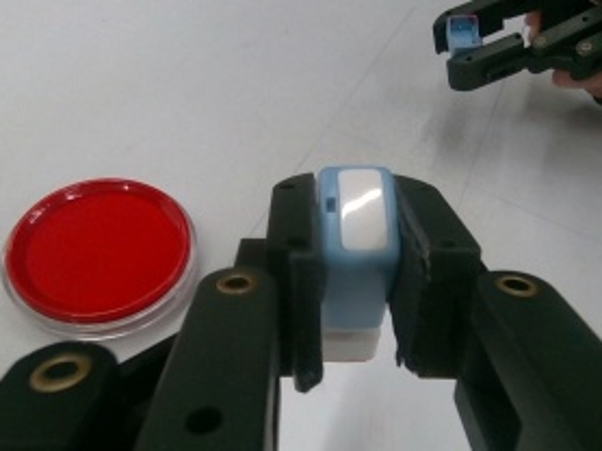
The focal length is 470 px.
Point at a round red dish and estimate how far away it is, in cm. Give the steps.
Pixel: (100, 246)
Edge pixels: (5, 256), (191, 256)
Size in the image = 191 − 5 = 186 px
Physical size ≈ 7.4 cm
Distance from the camera = focal length × physical size / size in the image = 470 × 7.4 / 186 = 18.7 cm
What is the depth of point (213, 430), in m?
0.056
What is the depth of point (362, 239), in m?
0.097
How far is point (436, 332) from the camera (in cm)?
8.9
